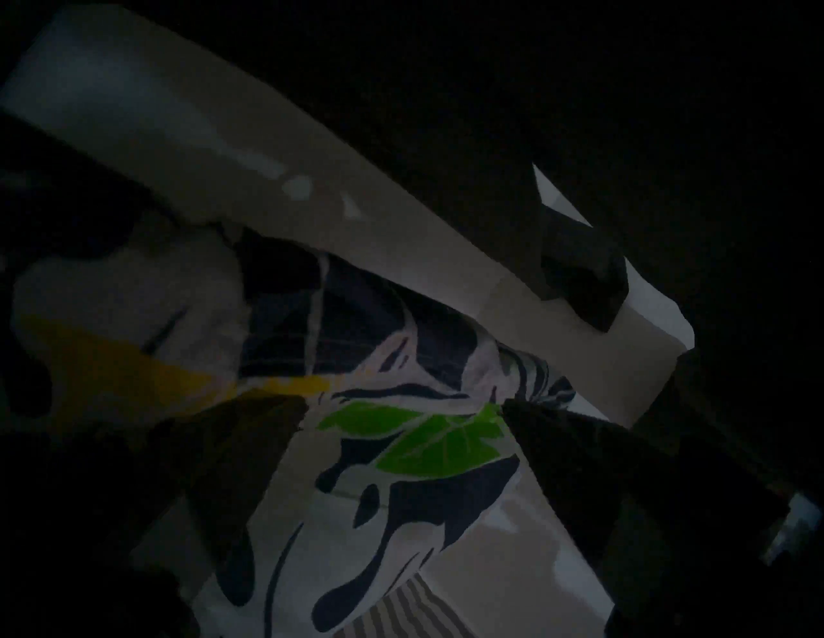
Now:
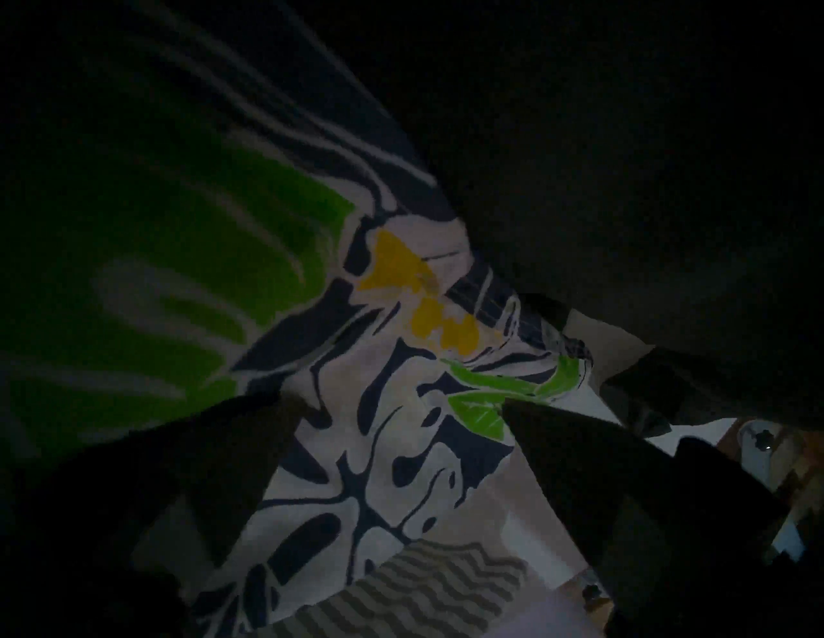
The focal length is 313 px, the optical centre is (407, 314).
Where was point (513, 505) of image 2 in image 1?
[569, 537]
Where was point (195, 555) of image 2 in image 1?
on the gripper
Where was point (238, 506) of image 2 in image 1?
on the gripper
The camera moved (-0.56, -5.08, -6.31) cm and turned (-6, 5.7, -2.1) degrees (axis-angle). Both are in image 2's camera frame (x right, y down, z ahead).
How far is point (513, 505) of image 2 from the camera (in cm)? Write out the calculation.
Match in image 1: (569, 537)
Lens distortion: too large to triangulate
Depth by eye: about 52.0 cm
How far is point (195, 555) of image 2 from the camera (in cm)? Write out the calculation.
Match in image 1: it moves with the camera, so can't triangulate
Depth by eye: about 5.7 cm
